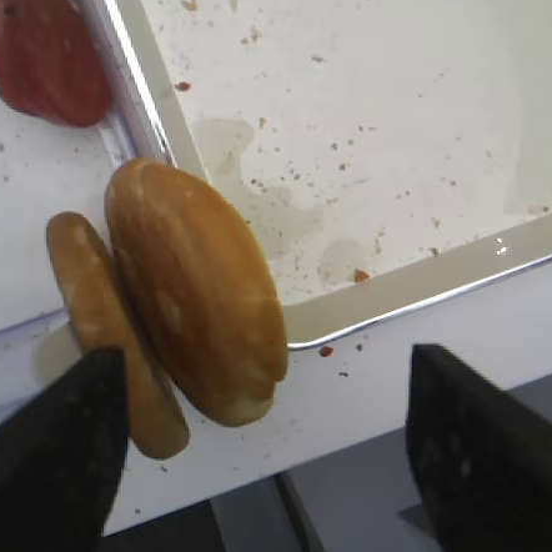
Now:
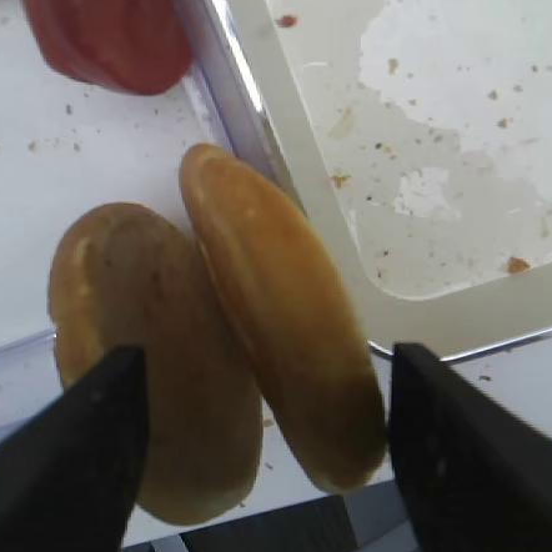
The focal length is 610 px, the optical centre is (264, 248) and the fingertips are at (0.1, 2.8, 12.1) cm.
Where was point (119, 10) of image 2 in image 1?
[60, 61]
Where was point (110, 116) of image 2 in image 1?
[37, 153]
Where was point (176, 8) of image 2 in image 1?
[102, 65]
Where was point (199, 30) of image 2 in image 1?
[116, 89]
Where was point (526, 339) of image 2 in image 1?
[370, 322]
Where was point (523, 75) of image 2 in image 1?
[354, 133]
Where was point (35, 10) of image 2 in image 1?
out of view
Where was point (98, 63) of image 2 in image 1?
[43, 94]
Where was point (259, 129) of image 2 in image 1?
[162, 159]
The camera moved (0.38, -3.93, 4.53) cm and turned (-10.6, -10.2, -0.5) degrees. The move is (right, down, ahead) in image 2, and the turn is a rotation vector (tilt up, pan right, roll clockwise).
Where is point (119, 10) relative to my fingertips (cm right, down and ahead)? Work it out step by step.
Same point in image 1: (60, 61)
Lens distortion: small
Corrected for the turn = (60, 61) rotated by (10.6, 10.2, 0.5) degrees = (167, -61)
Disparity in y = -61 − 10 = -71 px
Pixels from centre = -61 − 248 = -309 px
Depth = (focal length × move down − pixels from centre × move ahead) ÷ disparity = (610 × (-3.93) − (-309) × 4.53) ÷ (-71) = (-2397.3 − (-1399.77)) ÷ (-71) = -997.53 ÷ (-71) = 14.0 cm
Right of the camera = (x − centre x) × depth ÷ focal length = (119 − 264) × 14.0 ÷ 610 = -3.3 cm
Down from the camera = (y − centre y) × depth ÷ focal length = (10 − 248) × 14.0 ÷ 610 = -5.5 cm
Offset = (right, down, depth) − fingertips = (-3.3, -5.5, 14.0) − (0.1, 2.8, 12.1) = (-3.4, -8.3, 1.9) cm
If I closed now, would that point be between the fingertips? no
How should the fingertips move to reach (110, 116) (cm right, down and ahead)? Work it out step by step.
Same point in image 1: (37, 153)
Lens distortion: small
Corrected for the turn = (37, 153) rotated by (10.6, 10.2, 0.5) degrees = (148, 39)
Disparity in y = 39 − 116 = -77 px
Pixels from centre = 39 − 248 = -209 px
Depth = (focal length × move down − pixels from centre × move ahead) ÷ disparity = (610 × (-3.93) − (-209) × 4.53) ÷ (-77) = (-2397.3 − (-946.77)) ÷ (-77) = -1450.53 ÷ (-77) = 18.8 cm
Right of the camera = (x − centre x) × depth ÷ focal length = (110 − 264) × 18.8 ÷ 610 = -4.7 cm
Down from the camera = (y − centre y) × depth ÷ focal length = (116 − 248) × 18.8 ÷ 610 = -4.1 cm
Offset = (right, down, depth) − fingertips = (-4.7, -4.1, 18.8) − (0.1, 2.8, 12.1) = (-4.8, -6.9, 6.7) cm
If I closed now, would that point be between the fingertips? no
